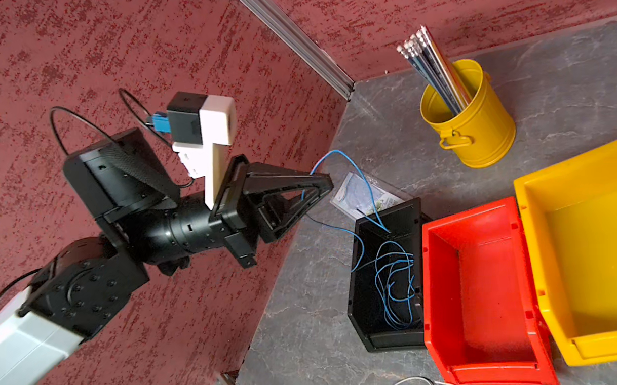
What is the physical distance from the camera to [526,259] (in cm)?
31.1

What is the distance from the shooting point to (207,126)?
29.7 cm

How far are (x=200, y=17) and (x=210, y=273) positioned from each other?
1.588ft

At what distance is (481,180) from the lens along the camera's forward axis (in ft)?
1.54

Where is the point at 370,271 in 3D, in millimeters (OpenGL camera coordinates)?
(96, -113, -507)

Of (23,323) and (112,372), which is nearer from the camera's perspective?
(23,323)

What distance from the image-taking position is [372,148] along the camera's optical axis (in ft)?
2.32

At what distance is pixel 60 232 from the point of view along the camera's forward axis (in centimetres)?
64.8

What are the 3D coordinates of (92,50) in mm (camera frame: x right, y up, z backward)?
(-347, 216, -661)

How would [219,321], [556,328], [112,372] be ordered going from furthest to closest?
1. [219,321]
2. [112,372]
3. [556,328]

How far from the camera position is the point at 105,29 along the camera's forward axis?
0.67m

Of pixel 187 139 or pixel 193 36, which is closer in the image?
pixel 187 139

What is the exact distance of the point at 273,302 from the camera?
753 millimetres

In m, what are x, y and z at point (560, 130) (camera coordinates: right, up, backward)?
(0.335, 0.078, -0.407)

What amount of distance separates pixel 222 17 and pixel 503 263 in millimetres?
694

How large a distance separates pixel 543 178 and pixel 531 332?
0.15m

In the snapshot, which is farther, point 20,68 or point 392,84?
point 392,84

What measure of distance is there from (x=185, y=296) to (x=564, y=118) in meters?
0.74

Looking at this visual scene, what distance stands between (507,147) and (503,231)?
0.13m

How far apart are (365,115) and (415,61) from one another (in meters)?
0.33

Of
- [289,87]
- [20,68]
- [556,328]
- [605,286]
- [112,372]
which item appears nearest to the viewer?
[556,328]

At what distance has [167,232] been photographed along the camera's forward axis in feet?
1.19

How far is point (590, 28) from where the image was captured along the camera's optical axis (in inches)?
17.04
